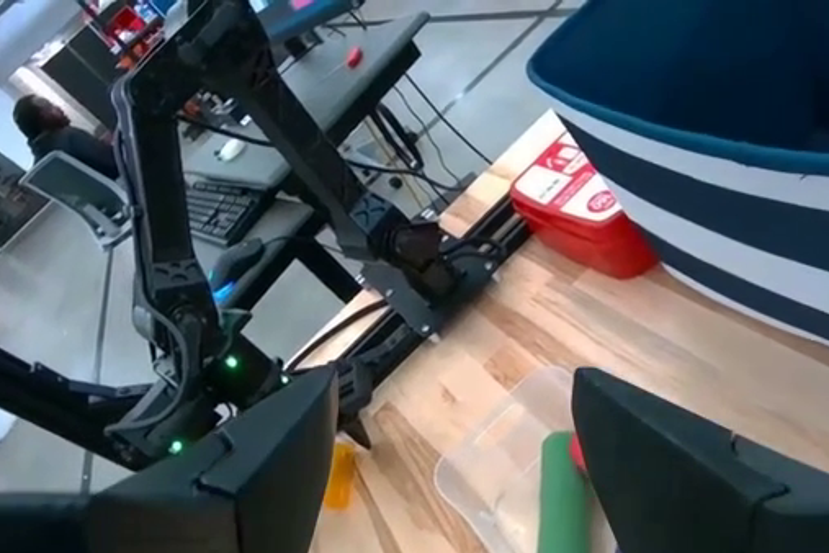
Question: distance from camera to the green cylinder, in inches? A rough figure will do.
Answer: 15

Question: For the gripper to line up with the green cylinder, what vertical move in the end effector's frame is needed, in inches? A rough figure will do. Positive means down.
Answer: +10

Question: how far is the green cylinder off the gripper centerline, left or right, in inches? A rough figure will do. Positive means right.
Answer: +4

